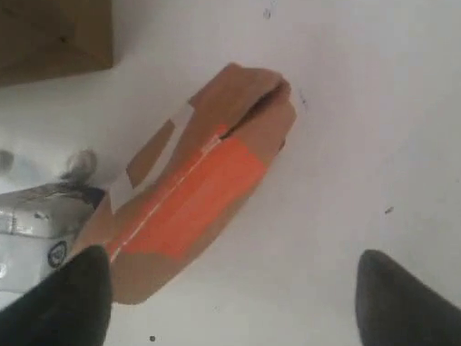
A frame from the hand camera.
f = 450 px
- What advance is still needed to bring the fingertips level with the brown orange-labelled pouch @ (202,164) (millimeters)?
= 64
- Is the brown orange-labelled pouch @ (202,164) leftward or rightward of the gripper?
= left
